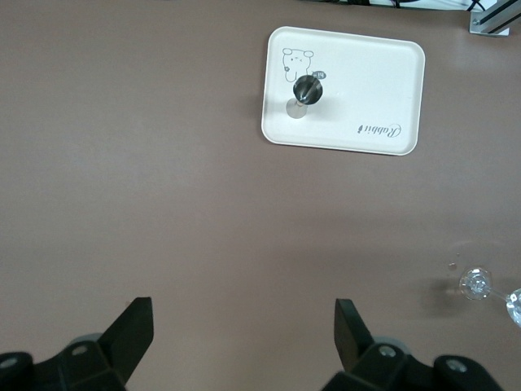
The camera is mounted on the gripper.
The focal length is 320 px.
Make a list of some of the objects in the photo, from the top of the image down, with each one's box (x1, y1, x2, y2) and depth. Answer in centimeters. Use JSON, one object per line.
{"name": "white rectangular tray", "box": [261, 27, 425, 156], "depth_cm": 61.6}
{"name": "clear wine glass", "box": [459, 266, 521, 327], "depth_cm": 64.8}

